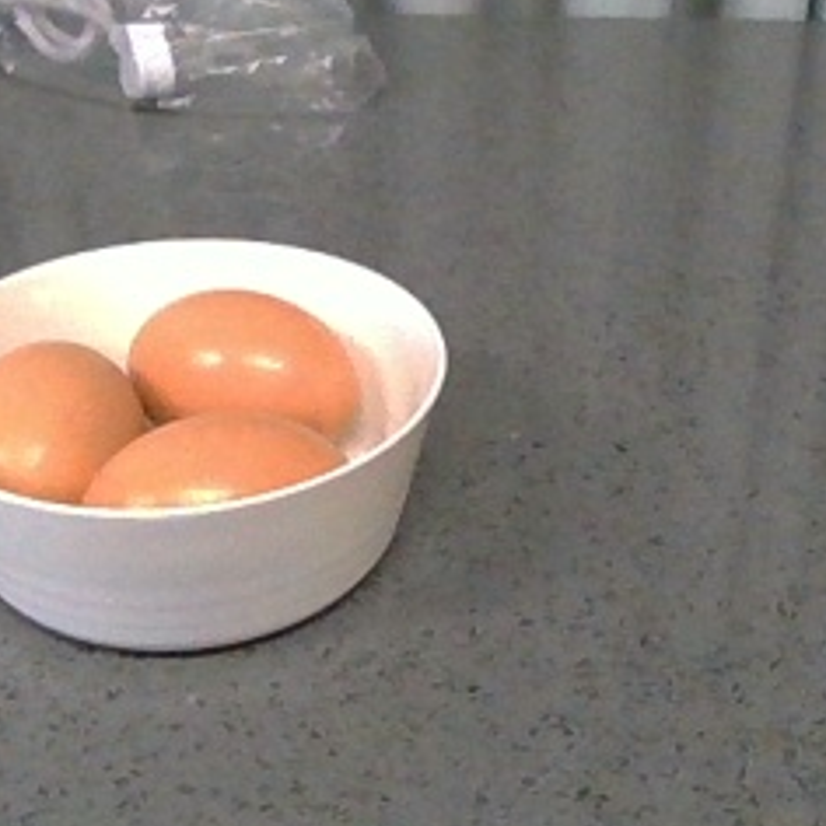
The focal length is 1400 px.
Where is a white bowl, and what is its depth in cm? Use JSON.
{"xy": [236, 572], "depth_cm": 27.2}
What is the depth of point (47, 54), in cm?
62.2
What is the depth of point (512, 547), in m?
0.326
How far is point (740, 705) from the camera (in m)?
0.281
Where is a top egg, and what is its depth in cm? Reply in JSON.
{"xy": [218, 351], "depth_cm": 32.7}
